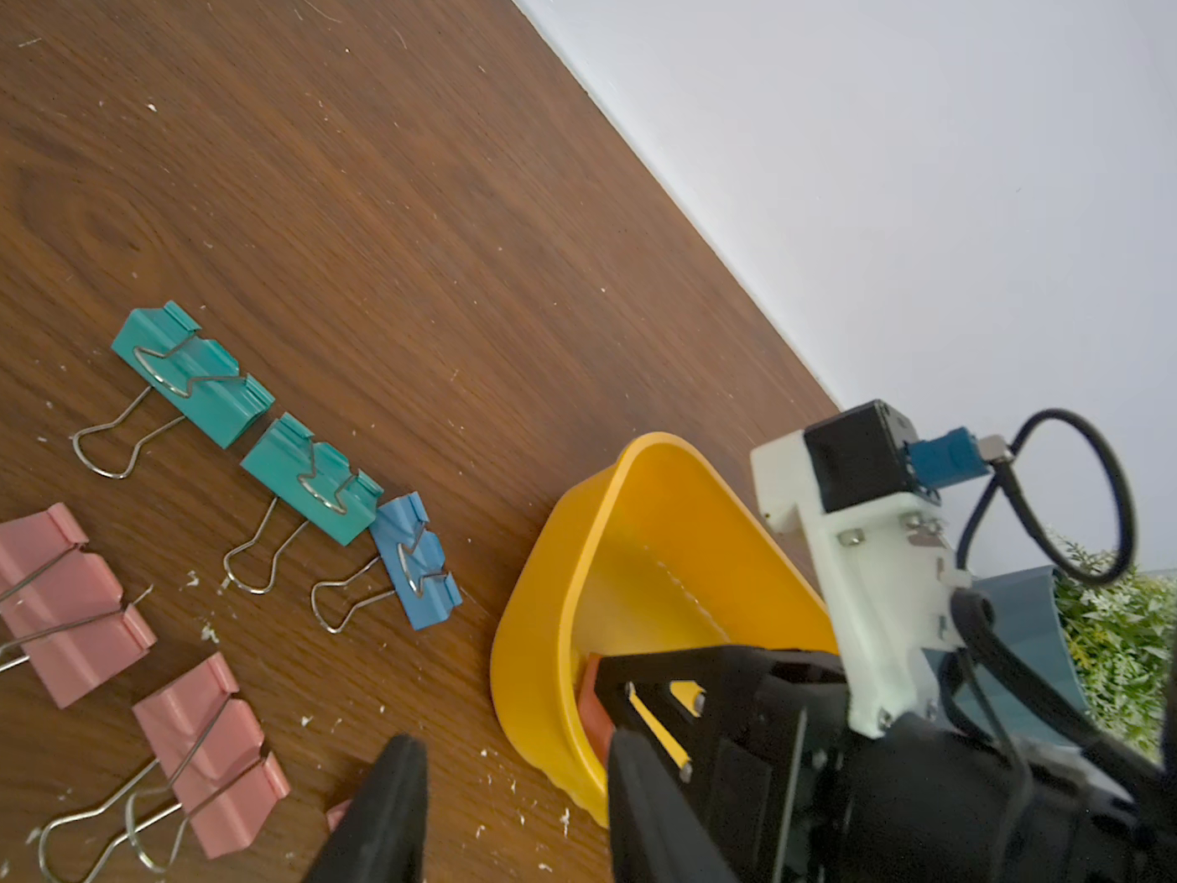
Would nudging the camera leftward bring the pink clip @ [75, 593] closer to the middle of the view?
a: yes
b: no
a
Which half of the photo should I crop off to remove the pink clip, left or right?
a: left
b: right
a
